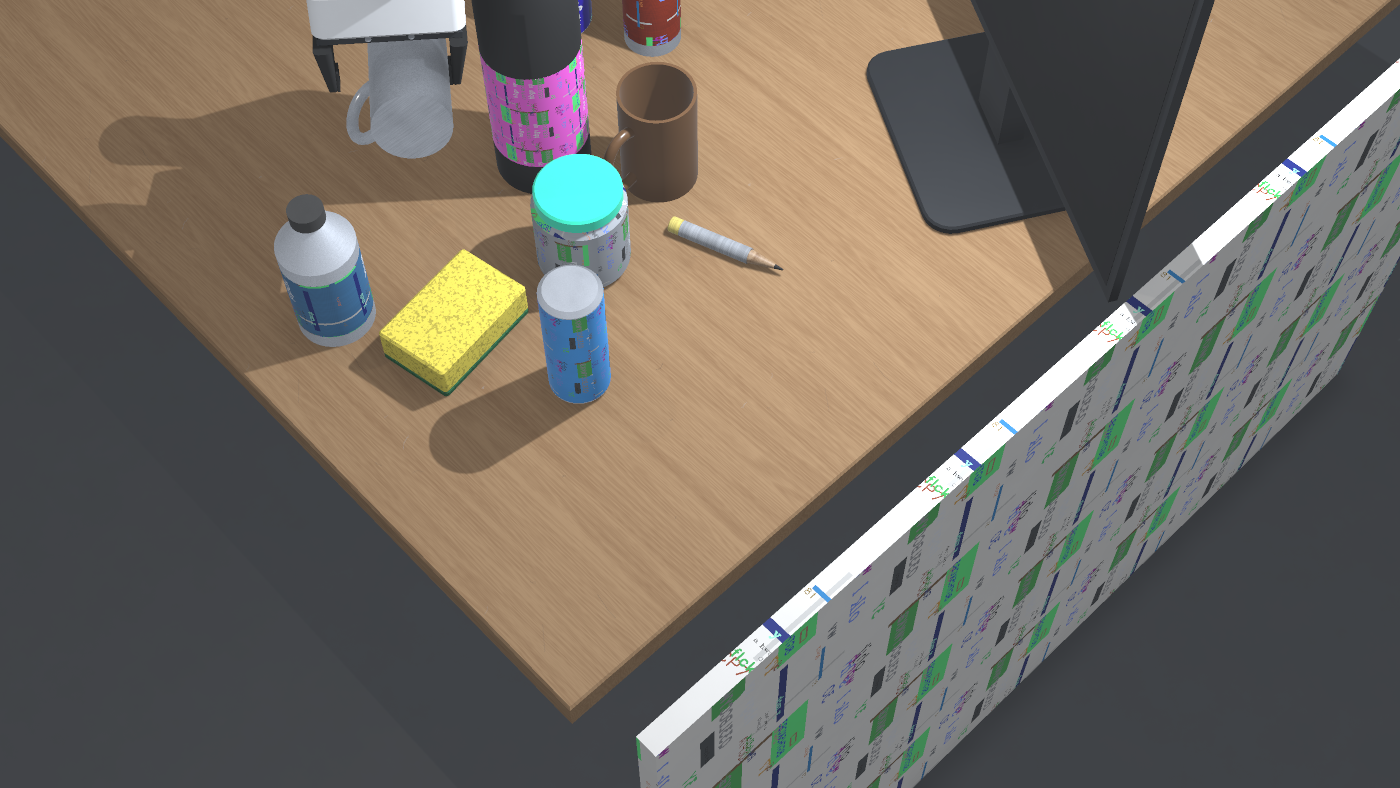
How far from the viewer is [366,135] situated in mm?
1497

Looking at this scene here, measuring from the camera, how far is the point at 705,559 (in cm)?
147.2

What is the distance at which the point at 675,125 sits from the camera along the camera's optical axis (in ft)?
5.189

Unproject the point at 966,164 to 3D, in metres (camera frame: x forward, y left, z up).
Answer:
(1.674, -0.244, 0.210)

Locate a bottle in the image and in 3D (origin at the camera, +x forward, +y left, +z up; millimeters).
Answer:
(324,273), at (1496, 307, 98)

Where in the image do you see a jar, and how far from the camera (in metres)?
(581,216), 1.533 metres

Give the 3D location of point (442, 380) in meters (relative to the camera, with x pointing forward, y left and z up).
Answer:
(1.534, 0.216, 0.011)

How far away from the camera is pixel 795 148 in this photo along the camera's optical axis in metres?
1.698

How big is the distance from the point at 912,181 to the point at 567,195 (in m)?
0.329

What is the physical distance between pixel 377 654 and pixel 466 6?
0.747 metres

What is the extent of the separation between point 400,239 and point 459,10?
0.273m

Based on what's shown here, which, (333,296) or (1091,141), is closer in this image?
(1091,141)

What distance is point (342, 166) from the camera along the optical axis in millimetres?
1690

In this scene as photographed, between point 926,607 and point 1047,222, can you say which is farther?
point 1047,222

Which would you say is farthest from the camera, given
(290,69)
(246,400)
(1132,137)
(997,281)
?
(246,400)

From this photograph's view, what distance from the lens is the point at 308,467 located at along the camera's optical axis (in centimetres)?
221.4

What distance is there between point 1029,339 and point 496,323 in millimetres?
951

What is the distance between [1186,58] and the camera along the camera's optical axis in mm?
1228

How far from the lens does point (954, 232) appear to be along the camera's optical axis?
1.641 m
